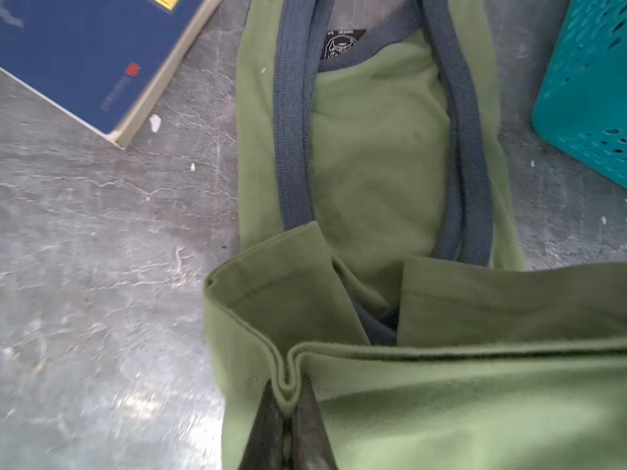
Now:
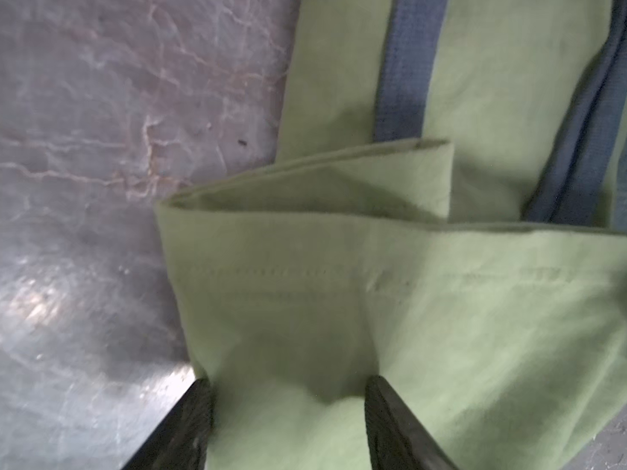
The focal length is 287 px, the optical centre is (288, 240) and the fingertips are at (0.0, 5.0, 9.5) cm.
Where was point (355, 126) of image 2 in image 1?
[272, 225]
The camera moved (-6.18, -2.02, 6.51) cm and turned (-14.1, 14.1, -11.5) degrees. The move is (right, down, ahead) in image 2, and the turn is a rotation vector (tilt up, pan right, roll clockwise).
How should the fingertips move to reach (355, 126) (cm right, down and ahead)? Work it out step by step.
In image 1: (272, 225)
Lens distortion: small
Without the rotation = (272, 225) rotated by (14.1, -14.1, 11.5) degrees = (208, 139)
Parallax in x = 208 − 355 = -147 px
Pixels from centre = 208 − 288 = -80 px
Depth = (focal length × move right − pixels from centre × move ahead) ÷ parallax = (287 × (-6.18) − (-80) × 6.51) ÷ (-147) = (-1773.66 − (-520.8)) ÷ (-147) = -1252.86 ÷ (-147) = 8.5 cm
Right of the camera ≈ 2.0 cm
Down from the camera ≈ -3.2 cm
Offset = (right, down, depth) − fingertips = (2.0, -3.2, 8.5) − (0.0, 5.0, 9.5) = (2.0, -8.2, -1.0) cm
Would closing now pinch that exact spot? no
